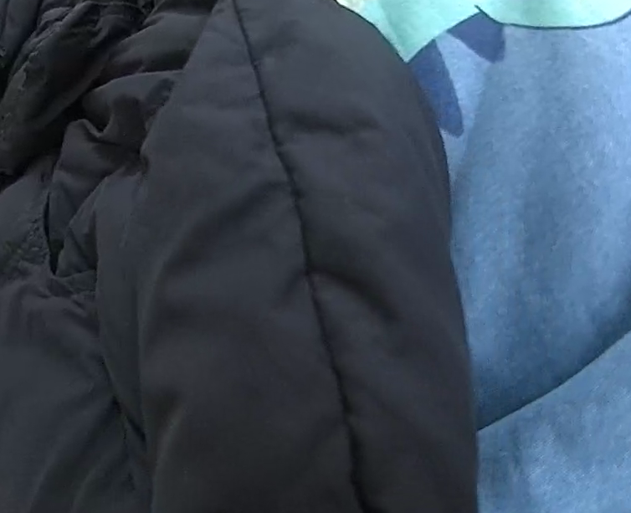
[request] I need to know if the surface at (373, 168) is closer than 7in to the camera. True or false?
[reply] True
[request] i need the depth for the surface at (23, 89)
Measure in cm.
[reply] 21.2cm
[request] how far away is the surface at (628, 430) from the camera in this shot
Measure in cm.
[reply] 8.7cm
